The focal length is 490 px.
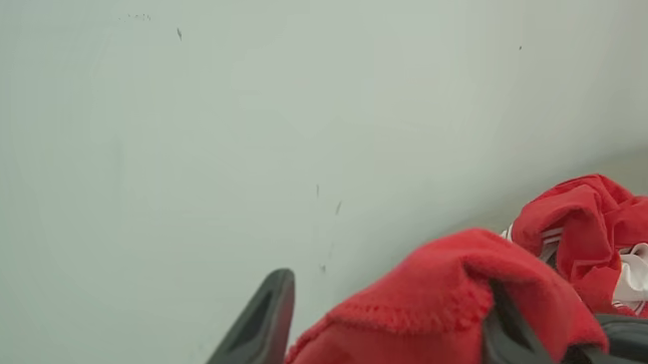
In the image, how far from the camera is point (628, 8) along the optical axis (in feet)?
3.269

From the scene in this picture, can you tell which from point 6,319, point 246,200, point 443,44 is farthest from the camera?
point 443,44

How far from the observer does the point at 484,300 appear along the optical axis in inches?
4.17

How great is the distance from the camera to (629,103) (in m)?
1.112

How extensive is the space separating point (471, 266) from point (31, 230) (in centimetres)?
51.6

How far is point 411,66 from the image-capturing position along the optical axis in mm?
726

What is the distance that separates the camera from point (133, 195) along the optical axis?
55.6cm

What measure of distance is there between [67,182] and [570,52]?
0.872 meters

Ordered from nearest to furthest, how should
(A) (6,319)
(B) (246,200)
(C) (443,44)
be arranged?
(A) (6,319) < (B) (246,200) < (C) (443,44)

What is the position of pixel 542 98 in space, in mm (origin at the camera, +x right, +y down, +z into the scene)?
(417, -159, 919)

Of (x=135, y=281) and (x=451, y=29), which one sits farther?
(x=451, y=29)

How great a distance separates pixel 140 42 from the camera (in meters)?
0.527

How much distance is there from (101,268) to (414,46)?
0.502 meters

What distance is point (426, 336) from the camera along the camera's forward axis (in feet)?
0.347

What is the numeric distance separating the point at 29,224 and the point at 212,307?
0.233m

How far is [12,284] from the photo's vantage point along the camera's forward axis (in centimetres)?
50.7

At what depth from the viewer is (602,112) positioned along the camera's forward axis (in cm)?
105.5

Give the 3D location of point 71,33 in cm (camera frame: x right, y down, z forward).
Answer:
(-22.9, -13.4, 49.3)

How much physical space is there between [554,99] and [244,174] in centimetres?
65.5

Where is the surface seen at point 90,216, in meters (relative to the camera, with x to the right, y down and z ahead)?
(-0.244, 0.038, 0.536)

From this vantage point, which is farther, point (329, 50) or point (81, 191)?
point (329, 50)

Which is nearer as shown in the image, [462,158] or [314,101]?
[314,101]
